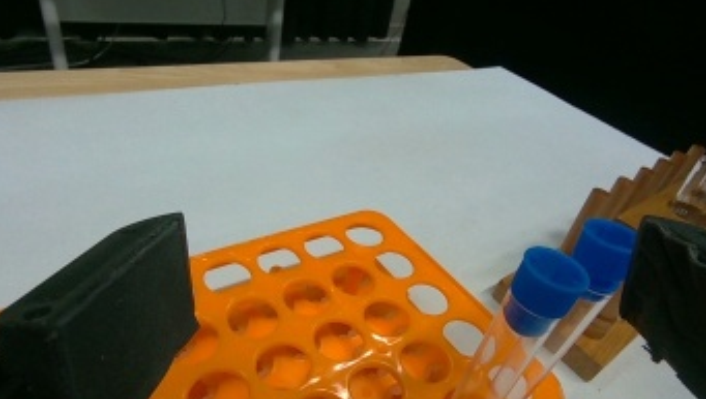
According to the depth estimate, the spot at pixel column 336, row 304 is 17.2 centimeters from the camera.
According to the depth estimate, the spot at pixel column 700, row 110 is 86.9 centimeters from the camera.
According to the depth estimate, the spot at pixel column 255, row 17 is 175.8 centimeters from the camera.
